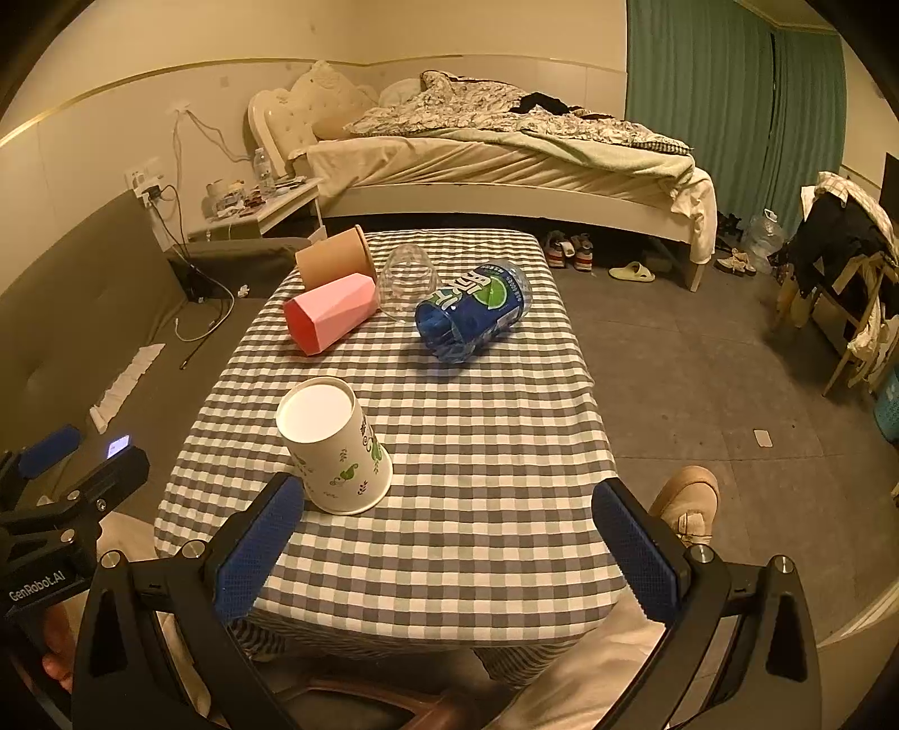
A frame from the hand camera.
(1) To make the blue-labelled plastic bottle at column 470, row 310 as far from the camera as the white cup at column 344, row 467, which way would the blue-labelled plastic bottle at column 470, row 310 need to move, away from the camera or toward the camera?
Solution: toward the camera
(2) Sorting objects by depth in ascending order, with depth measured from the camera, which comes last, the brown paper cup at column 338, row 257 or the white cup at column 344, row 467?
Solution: the brown paper cup
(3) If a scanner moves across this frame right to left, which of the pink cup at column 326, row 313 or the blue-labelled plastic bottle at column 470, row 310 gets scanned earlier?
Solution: the blue-labelled plastic bottle
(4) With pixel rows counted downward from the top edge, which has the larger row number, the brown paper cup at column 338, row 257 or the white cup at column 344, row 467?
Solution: the white cup
